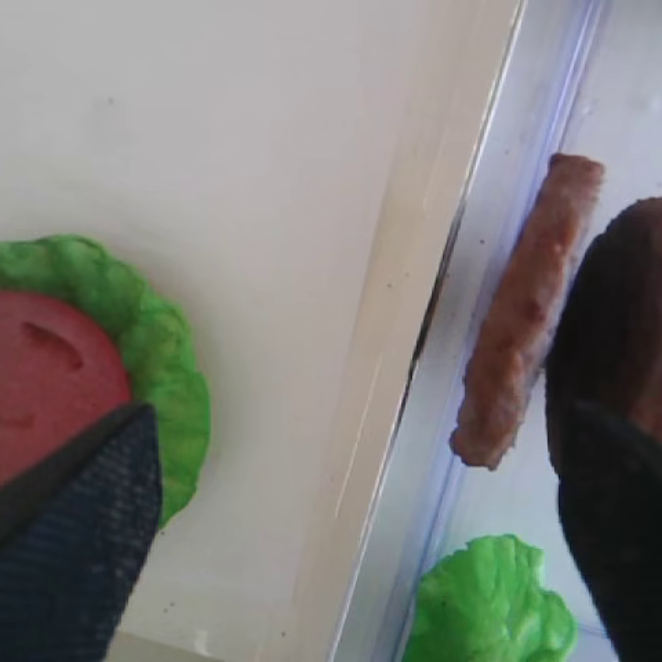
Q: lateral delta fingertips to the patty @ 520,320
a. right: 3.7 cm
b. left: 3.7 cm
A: a
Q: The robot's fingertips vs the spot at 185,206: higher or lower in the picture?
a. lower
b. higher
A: a
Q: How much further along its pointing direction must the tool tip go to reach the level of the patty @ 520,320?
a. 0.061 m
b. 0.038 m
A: b
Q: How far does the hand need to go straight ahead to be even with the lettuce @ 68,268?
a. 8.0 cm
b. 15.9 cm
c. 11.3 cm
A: c
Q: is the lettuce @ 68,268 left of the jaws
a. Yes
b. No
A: a
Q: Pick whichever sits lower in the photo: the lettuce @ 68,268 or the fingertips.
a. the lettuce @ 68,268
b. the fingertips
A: b
